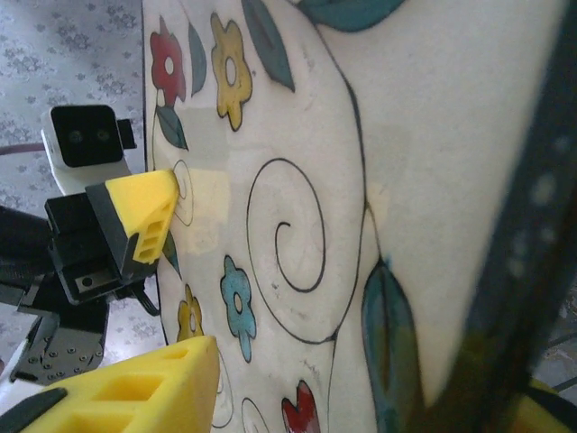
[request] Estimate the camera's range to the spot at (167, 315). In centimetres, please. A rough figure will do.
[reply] 24
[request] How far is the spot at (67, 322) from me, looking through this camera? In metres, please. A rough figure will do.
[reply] 0.29
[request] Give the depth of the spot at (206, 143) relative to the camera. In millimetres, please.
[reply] 136
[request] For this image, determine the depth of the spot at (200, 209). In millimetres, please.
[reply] 156
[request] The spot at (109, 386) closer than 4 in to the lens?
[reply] yes
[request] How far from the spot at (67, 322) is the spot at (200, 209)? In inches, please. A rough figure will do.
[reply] 9
